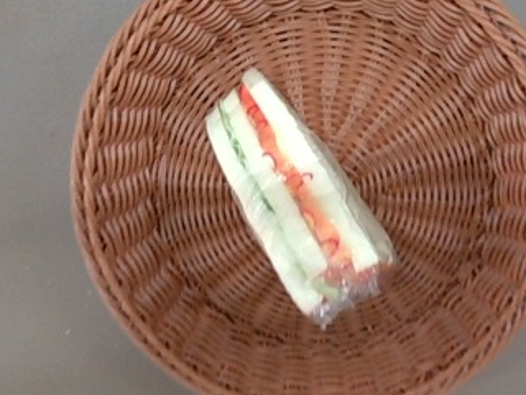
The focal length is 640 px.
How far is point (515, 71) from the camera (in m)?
0.348
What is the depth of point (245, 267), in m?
0.430
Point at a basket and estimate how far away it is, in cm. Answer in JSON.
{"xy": [401, 60], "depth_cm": 38.8}
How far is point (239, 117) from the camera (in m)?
0.369
